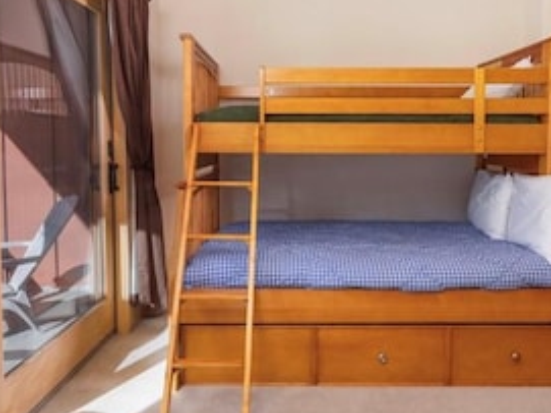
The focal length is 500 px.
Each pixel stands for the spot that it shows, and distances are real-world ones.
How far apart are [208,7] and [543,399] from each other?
3.08 metres

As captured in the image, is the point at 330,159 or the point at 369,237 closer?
the point at 369,237

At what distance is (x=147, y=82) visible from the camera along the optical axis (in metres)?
2.92

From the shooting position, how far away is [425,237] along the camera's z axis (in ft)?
9.55

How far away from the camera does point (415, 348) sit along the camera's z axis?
2.38 metres

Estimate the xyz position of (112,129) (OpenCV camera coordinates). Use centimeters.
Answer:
(-92, -46, 288)

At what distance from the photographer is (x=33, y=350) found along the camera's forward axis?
2.29 metres

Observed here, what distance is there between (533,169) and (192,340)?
1.99 metres

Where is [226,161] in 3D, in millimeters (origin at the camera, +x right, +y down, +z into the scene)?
(-341, -347, 3658)

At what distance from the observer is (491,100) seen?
2.42 meters

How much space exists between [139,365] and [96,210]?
2.81ft

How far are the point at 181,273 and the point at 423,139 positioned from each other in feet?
4.34

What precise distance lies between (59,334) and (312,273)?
121 cm

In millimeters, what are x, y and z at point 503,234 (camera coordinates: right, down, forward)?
(1275, 143, 2759)

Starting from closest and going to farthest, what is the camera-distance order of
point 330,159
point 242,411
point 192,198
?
point 242,411
point 192,198
point 330,159

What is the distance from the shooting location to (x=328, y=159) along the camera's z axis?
3.57 m

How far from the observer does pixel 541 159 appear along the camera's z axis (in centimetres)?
252

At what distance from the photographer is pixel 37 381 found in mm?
2247

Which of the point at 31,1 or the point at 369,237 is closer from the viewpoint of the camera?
the point at 31,1

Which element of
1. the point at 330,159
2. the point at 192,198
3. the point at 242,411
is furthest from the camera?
the point at 330,159

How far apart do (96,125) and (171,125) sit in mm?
821

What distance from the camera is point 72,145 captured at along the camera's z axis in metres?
2.62

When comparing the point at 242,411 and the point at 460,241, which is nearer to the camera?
the point at 242,411
